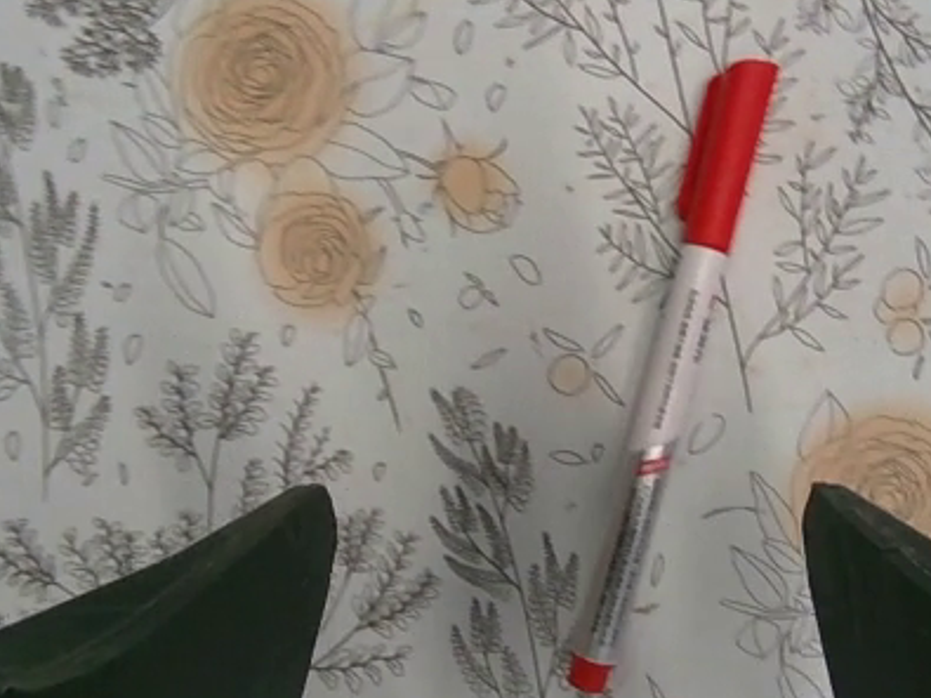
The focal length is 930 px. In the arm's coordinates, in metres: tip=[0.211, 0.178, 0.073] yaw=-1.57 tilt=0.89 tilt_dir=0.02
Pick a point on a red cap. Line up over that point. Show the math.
Red cap: pixel (729, 128)
Where the gripper would land: (579, 474)
Offset right in the picture ≈ 0.032 m
Offset up in the picture ≈ 0.075 m
Picture right, in the arm's axes = (cos(yaw), sin(yaw)) = (cos(-1.57), sin(-1.57)) = (0.001, -1.000)
Picture up, in the arm's axes = (-sin(yaw), cos(yaw)) = (1.000, 0.001)
Move = offset right × picture right + offset up × picture up = 0.032 × (0.001, -1.000) + 0.075 × (1.000, 0.001) = (0.075, -0.032) m
Target = tip + move = (0.211, 0.178) + (0.075, -0.032) = (0.286, 0.146) m
Length of the move = √(0.075² + (-0.032)²) = 0.082 m
Lined up to begin with (within 0.02 m)? 0.082 ≥ 0.02, so no
